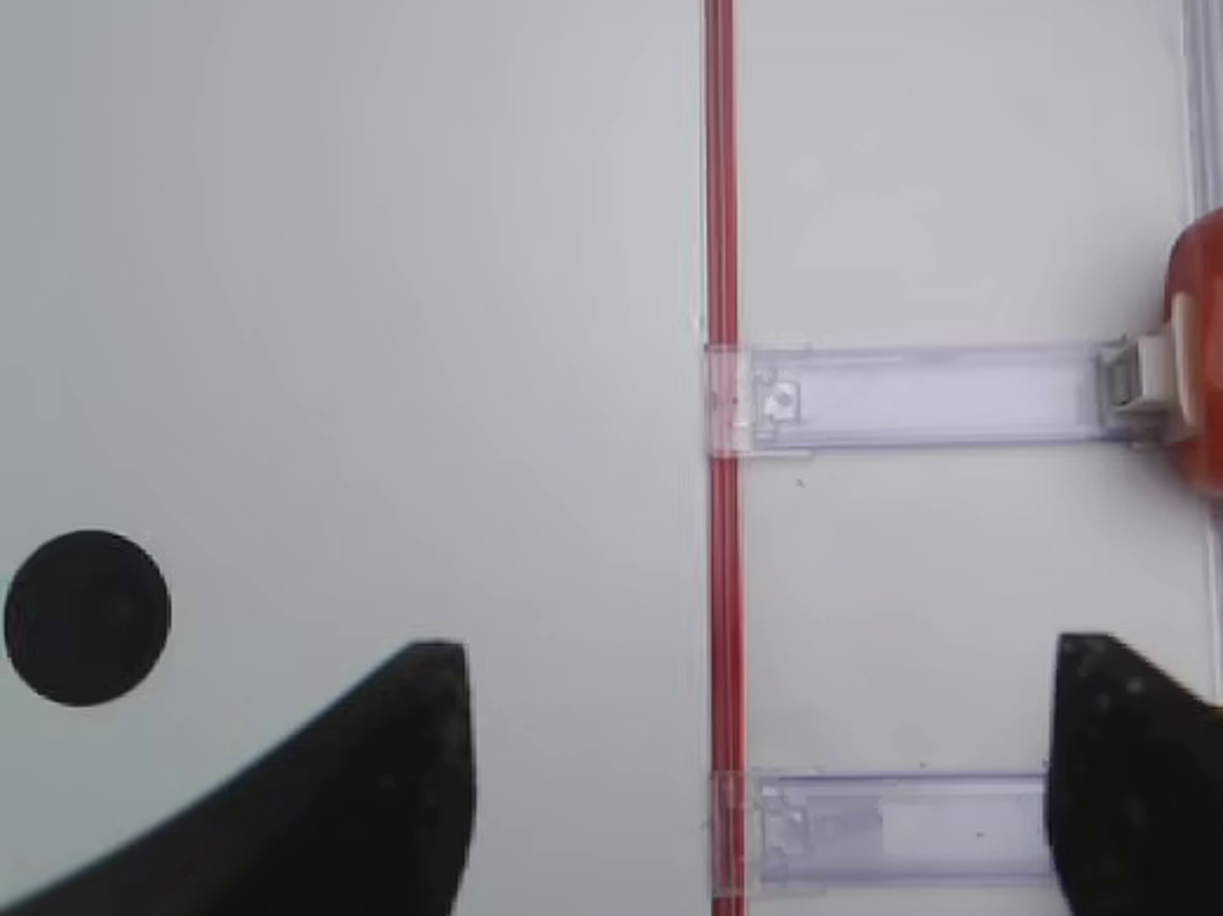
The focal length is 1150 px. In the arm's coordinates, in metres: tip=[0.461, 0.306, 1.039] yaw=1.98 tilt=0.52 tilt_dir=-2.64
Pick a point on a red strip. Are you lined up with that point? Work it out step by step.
Red strip: pixel (728, 630)
Going straight down, the gripper lands at: (794, 654)
Offset right in the picture ≈ -0.021 m
Offset up in the picture ≈ 0.008 m
Picture right, in the arm's axes = (cos(yaw), sin(yaw)) = (cos(1.98), sin(1.98)) = (-0.398, 0.917)
Picture up, in the arm's axes = (-sin(yaw), cos(yaw)) = (-0.917, -0.398)
Move = offset right · picture right + offset up · picture up = -0.021 · (-0.398, 0.917) + 0.008 · (-0.917, -0.398) = (0.001, -0.022) m
Target = tip + move = (0.461, 0.306) + (0.001, -0.022) = (0.462, 0.284) m
Length of the move = √(0.001² + (-0.022)²) = 0.022 m
Lined up (within 0.02 m)? 0.022 ≥ 0.02, so no
